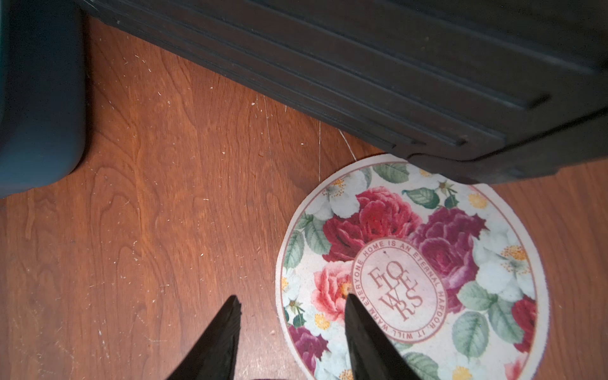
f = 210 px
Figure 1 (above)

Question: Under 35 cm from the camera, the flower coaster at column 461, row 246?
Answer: Yep.

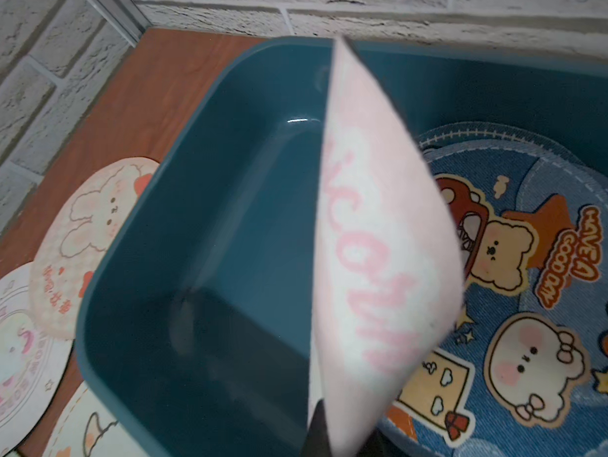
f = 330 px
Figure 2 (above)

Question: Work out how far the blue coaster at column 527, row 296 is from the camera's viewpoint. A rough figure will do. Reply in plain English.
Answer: The depth at the blue coaster at column 527, row 296 is 17 cm.

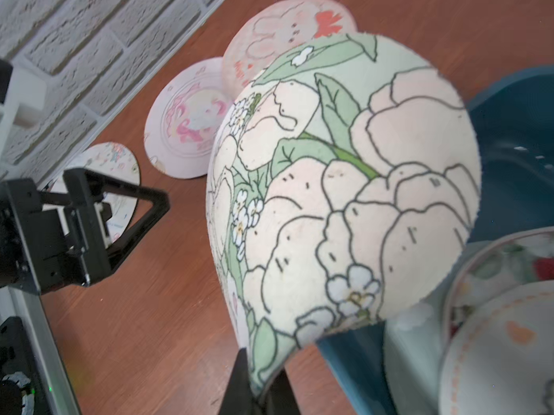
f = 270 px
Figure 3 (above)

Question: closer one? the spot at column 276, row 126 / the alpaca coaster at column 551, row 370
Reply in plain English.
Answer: Comparing how far the spot at column 276, row 126 and the alpaca coaster at column 551, row 370 are from the camera, the nearer is the spot at column 276, row 126.

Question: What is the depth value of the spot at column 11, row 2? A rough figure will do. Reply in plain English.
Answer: The spot at column 11, row 2 has a depth from the camera of 31 cm.

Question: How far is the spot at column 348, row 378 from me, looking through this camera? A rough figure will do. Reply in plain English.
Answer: The camera sees the spot at column 348, row 378 at a depth of 16 cm.

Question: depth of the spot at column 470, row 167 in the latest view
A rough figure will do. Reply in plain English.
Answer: The range from the camera to the spot at column 470, row 167 in the latest view is 8 cm.

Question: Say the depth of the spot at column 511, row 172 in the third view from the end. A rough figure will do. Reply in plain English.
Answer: Looking through the camera, the spot at column 511, row 172 in the third view from the end is about 10 cm away.

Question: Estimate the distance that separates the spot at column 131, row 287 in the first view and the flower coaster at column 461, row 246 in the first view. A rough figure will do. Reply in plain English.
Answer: The distance separating the spot at column 131, row 287 in the first view and the flower coaster at column 461, row 246 in the first view is roughly 26 cm.

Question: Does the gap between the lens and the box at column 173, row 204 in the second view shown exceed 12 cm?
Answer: Yep.

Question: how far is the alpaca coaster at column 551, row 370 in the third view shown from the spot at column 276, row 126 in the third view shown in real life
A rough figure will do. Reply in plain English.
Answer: The vector from the spot at column 276, row 126 in the third view shown to the alpaca coaster at column 551, row 370 in the third view shown has a length of 21 cm.

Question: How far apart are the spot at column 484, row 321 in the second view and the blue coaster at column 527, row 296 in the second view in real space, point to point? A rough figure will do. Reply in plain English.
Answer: distance from the spot at column 484, row 321 in the second view to the blue coaster at column 527, row 296 in the second view is roughly 3 cm

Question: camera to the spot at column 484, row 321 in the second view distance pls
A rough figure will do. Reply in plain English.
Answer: Along the camera's viewing axis, the spot at column 484, row 321 in the second view is 17 cm out.

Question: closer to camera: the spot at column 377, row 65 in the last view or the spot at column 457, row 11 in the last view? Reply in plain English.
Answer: Measured from the camera, the closer of the spot at column 377, row 65 in the last view and the spot at column 457, row 11 in the last view is the spot at column 377, row 65 in the last view.

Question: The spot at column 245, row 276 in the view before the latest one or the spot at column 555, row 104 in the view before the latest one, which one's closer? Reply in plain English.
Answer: From the camera's viewpoint, the closer of the spot at column 555, row 104 in the view before the latest one and the spot at column 245, row 276 in the view before the latest one is the spot at column 555, row 104 in the view before the latest one.

